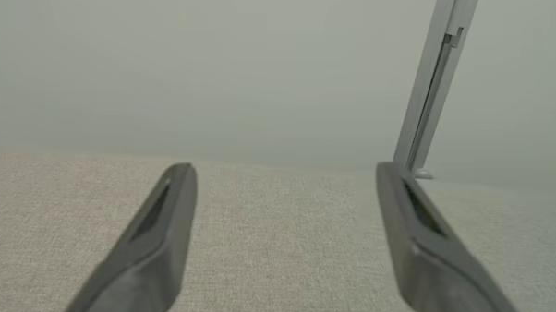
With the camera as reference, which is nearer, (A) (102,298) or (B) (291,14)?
(A) (102,298)

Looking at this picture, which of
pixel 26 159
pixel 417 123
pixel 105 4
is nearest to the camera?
pixel 26 159

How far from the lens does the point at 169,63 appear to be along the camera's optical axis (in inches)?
25.80

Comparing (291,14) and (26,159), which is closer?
(26,159)

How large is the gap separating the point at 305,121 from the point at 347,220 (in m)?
0.352

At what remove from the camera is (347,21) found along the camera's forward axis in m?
0.653

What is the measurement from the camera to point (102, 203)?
0.369 m

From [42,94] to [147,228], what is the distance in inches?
25.97

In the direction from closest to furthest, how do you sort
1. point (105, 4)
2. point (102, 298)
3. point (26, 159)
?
point (102, 298)
point (26, 159)
point (105, 4)

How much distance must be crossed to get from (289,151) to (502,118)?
371 millimetres

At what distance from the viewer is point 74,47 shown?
24.81 inches

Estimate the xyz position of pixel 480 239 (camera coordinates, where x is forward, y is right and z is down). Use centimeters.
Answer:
(38.0, 16.8, 7.0)

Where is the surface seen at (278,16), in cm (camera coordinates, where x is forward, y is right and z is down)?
(63.8, -0.1, -20.0)

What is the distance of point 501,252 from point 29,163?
0.419m

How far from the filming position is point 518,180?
823 mm

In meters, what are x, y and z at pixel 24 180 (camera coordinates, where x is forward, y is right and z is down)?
(0.394, -0.215, 0.021)

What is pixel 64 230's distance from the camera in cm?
33.3

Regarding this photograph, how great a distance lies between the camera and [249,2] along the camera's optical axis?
0.625 m

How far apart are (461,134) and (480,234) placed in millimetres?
422

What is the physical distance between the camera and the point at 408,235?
80 millimetres

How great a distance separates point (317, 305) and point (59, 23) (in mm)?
528

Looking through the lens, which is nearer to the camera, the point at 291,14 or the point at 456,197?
the point at 456,197

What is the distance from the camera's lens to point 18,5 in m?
0.590
